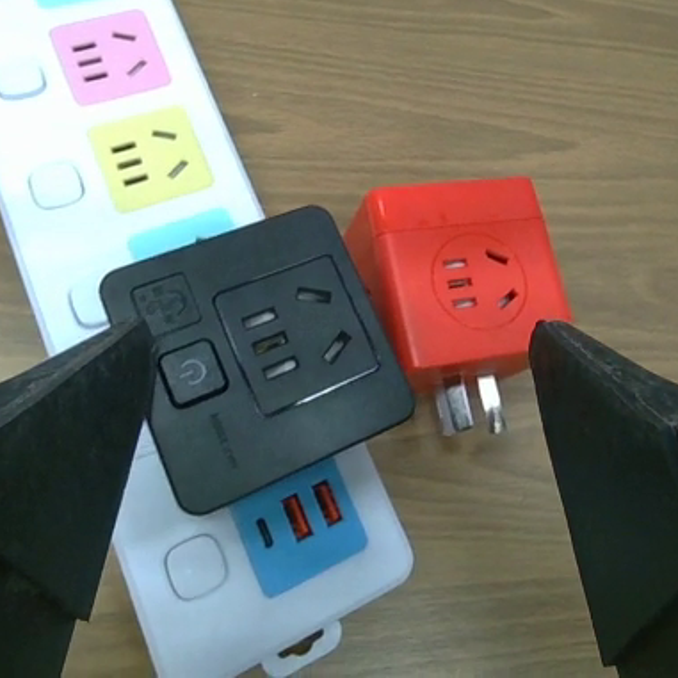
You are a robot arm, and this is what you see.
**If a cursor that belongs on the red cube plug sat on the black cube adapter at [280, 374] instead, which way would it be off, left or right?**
left

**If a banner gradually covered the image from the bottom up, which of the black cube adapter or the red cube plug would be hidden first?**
the black cube adapter

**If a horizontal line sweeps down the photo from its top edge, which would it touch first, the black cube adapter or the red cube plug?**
the red cube plug

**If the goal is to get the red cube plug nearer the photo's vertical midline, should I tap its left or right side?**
right

